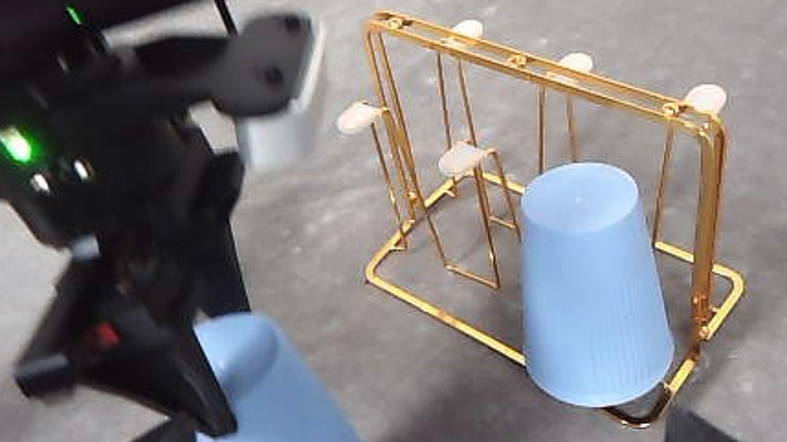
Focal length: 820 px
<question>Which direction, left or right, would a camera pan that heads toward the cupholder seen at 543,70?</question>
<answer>right</answer>
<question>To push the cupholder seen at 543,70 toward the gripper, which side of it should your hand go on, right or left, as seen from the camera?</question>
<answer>right</answer>
